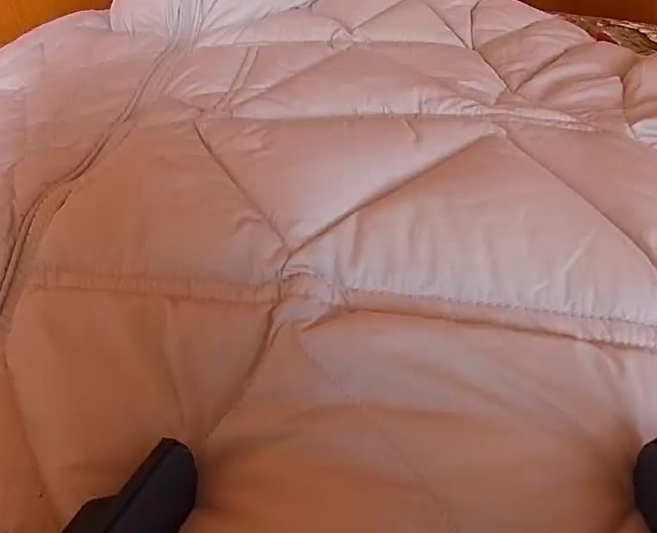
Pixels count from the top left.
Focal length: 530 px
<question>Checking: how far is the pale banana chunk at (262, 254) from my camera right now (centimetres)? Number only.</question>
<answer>not found</answer>
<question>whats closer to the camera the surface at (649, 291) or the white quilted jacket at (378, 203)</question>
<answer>surface at (649, 291)</answer>
